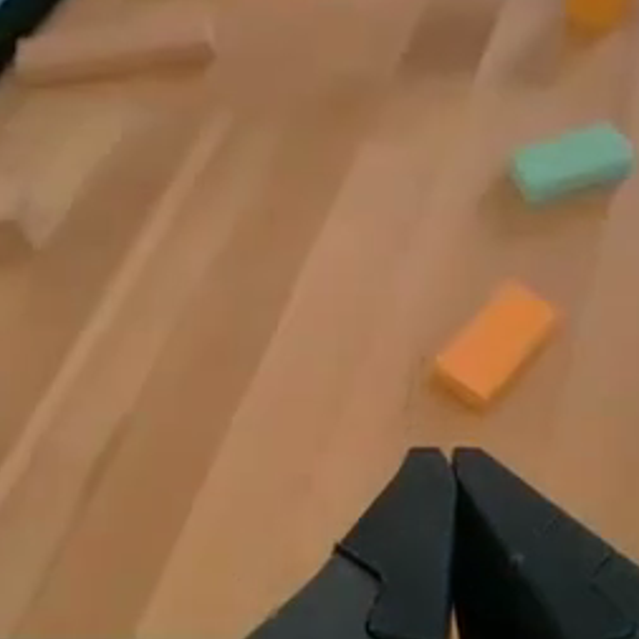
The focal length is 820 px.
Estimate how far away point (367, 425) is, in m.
0.375
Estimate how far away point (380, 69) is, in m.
0.503
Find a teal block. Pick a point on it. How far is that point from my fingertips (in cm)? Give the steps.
Where the fingertips would meet: pixel (442, 497), depth ≈ 11.0 cm
Teal block: pixel (579, 160), depth ≈ 43.8 cm
Forward = object depth − fingertip depth = 43.8 − 11.0 = 32.8 cm
Right of the fingertips ≈ 10.4 cm
Down from the fingertips ≈ -12.3 cm
Straight-line distance = √(forward² + right² + down²) = √(32.8² + 10.4² + (-12.3)²) = 36.5 cm
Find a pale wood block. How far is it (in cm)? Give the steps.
Pixel: (69, 56)
Opposite edges: (13, 64), (211, 37)
Span in the image = √((211 − 13)² + (64 − 37)²) = 200 px
Actual span ≈ 12.3 cm
Distance from the camera = focal length × actual span / span in the image = 820 × 12.3 / 200 = 50.4 cm
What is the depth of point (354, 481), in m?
0.361
